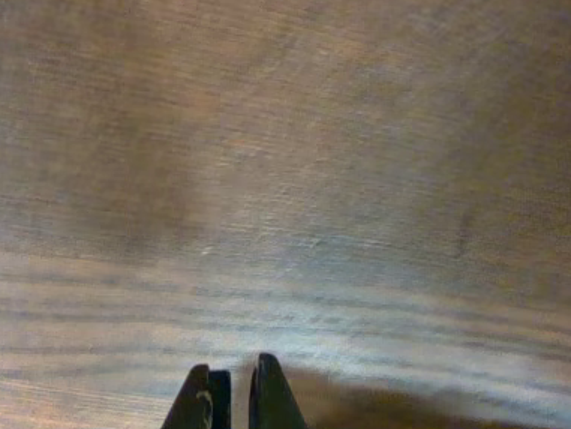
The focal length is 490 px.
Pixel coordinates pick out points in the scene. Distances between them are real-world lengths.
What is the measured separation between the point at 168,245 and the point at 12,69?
2.04 inches

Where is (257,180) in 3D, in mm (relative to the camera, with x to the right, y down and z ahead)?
(-7, -8, 119)

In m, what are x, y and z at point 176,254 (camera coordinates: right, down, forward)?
(-0.027, 0.010, 0.116)

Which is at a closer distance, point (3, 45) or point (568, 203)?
point (3, 45)

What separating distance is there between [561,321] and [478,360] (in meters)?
0.03

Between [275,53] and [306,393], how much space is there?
8.9 centimetres

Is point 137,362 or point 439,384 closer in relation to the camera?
point 137,362

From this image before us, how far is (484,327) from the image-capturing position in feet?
0.47

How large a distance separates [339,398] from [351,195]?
5.7 cm

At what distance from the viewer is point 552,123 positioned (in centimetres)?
13.7

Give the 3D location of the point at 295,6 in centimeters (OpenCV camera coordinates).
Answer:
(0.2, -4.7, 11.2)

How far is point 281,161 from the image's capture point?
0.12 meters

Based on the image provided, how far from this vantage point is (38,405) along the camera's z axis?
0.381ft

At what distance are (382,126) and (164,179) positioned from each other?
0.06m

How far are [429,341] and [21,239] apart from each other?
10.9 centimetres

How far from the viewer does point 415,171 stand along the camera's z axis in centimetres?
13.1

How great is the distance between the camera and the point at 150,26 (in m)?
0.10

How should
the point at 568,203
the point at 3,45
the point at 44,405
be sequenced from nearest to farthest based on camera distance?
the point at 3,45, the point at 44,405, the point at 568,203

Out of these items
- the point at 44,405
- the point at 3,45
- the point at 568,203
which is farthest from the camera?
the point at 568,203

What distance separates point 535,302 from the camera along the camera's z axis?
14.7 centimetres

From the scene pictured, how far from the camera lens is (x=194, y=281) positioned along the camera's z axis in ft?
0.39

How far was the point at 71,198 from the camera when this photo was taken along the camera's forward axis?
10.7cm

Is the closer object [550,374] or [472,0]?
[472,0]
